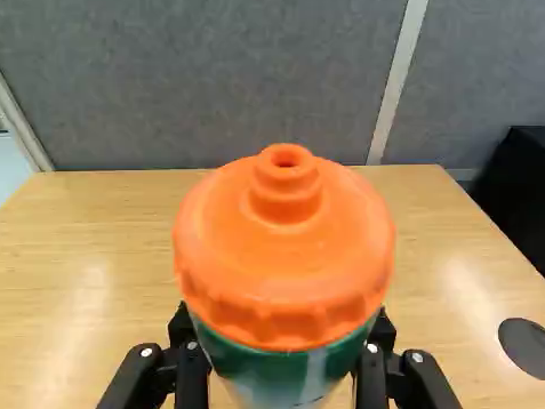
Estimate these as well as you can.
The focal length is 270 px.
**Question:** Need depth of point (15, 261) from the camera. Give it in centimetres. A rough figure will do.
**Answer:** 47

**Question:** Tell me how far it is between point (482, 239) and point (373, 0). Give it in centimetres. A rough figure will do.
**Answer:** 51

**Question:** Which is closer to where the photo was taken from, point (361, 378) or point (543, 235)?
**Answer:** point (361, 378)

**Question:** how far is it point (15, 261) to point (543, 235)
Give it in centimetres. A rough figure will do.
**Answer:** 111

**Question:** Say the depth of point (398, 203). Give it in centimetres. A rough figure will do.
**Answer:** 61

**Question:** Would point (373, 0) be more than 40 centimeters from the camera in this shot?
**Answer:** yes

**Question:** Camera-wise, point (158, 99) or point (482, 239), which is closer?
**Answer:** point (482, 239)

